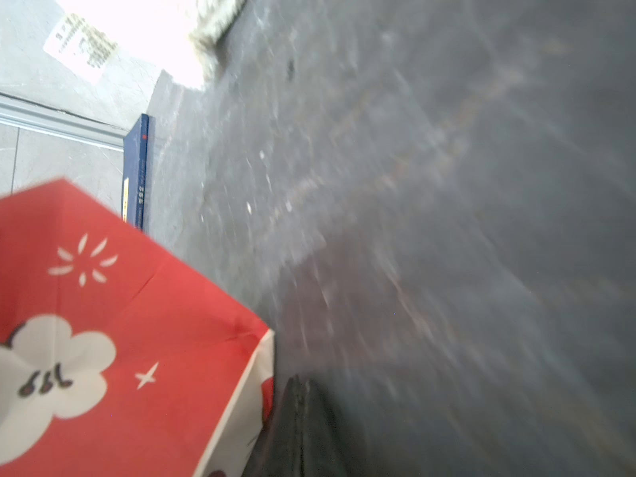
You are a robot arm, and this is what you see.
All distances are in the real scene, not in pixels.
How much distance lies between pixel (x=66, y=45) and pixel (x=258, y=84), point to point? 11.2 cm
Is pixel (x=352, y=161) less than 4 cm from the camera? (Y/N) N
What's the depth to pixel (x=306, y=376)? 10.1 cm
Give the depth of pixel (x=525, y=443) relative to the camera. 5.4 cm
